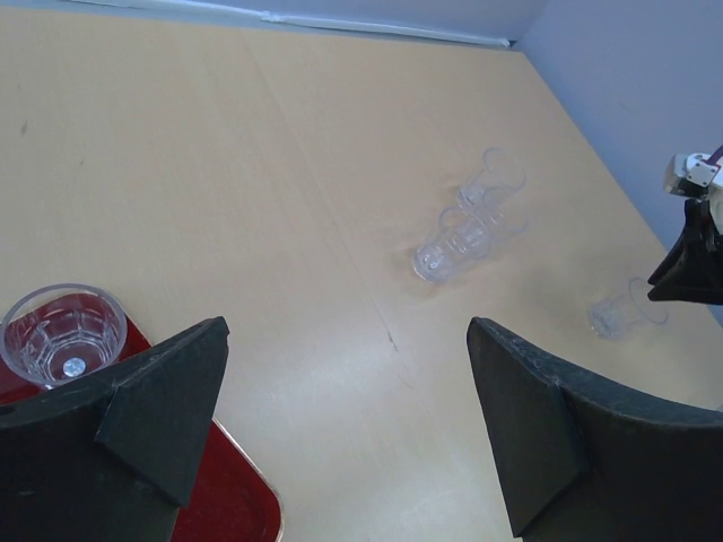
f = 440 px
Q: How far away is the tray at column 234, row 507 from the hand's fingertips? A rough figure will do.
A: 23 cm
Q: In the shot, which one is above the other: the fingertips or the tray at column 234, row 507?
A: the fingertips
